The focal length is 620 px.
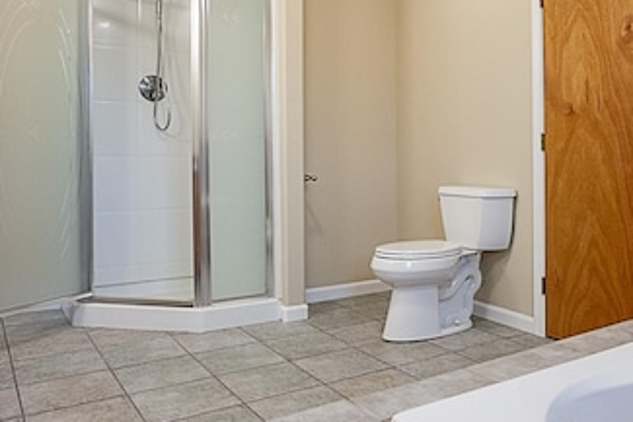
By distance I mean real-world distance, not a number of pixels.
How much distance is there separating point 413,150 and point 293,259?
1031 millimetres

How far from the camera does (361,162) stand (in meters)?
3.92

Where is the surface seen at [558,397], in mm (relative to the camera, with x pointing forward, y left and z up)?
(1084, -431, -331)

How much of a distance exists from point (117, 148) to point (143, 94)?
35cm

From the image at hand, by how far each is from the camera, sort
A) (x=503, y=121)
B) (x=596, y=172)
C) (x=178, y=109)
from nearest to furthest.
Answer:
(x=596, y=172)
(x=503, y=121)
(x=178, y=109)

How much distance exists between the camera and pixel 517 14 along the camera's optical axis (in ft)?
9.56

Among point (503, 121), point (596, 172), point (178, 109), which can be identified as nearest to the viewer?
point (596, 172)

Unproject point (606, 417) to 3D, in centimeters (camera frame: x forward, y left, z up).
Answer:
(113, -54, -39)

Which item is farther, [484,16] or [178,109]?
[178,109]

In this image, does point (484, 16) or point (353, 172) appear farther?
point (353, 172)

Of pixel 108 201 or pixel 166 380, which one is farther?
pixel 108 201

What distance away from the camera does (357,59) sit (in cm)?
383

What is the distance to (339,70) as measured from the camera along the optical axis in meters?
3.79

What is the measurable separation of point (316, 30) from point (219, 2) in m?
0.61

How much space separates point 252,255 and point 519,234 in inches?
56.8

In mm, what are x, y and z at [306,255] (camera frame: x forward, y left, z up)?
(3824, 37, -254)

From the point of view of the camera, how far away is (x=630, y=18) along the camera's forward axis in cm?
232

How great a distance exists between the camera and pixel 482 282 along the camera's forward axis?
3313 millimetres

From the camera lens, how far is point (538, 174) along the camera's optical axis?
113 inches

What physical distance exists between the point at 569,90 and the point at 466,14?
0.89 metres

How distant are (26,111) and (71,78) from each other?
305 mm

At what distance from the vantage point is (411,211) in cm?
391

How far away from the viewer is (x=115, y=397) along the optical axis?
255cm
